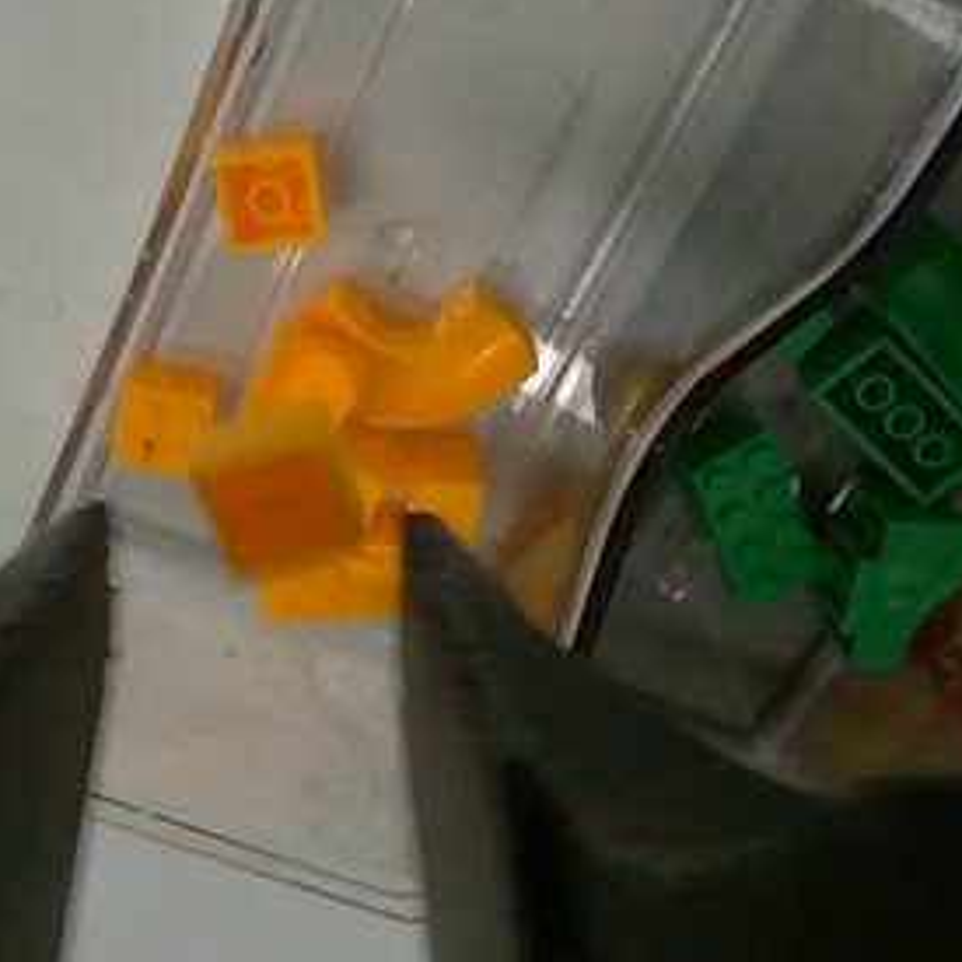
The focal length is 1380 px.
If the arm must stay on the far side of the green lego at (x=736, y=481) from the orange lego at (x=260, y=176), which side of the green lego at (x=736, y=481) should it be on, right or left?
right
From the camera's view, is the claim 'the green lego at (x=736, y=481) is not left of the orange lego at (x=260, y=176)' mistaken?
no
